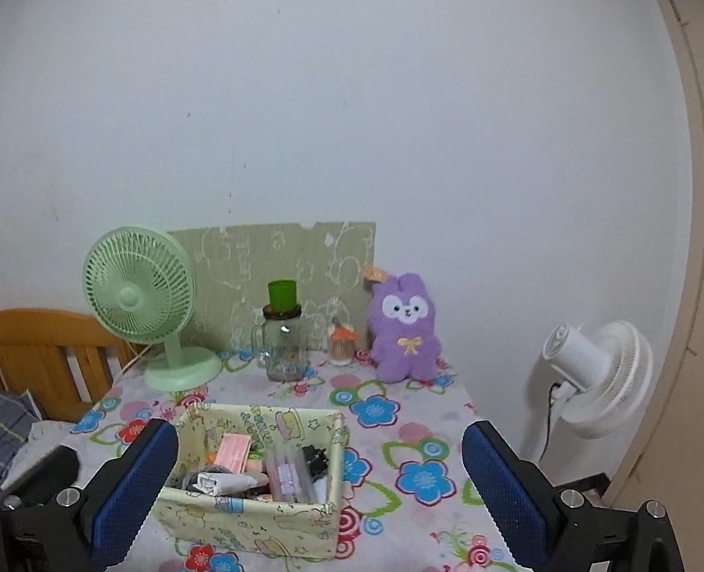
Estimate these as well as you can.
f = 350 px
**Question:** If you measured straight from the surface at (532, 216) to the surface at (74, 230) with a ruler, what would you get in mm? Number only.
**Answer:** 1102

**Question:** Where along the depth axis is the surface at (445, 244), counting from the camera in mm? Number only.
**Answer:** 735

**Question:** Along the viewing direction, how far away is the surface at (472, 351) in mm? Number only.
**Answer:** 802

**Question:** How far is the surface at (472, 351) from the surface at (323, 280) in mm? Number only.
**Answer:** 396

**Question:** I'm checking: the surface at (323, 280) further than 400mm from the camera? Answer yes or no.
**Answer:** Yes.

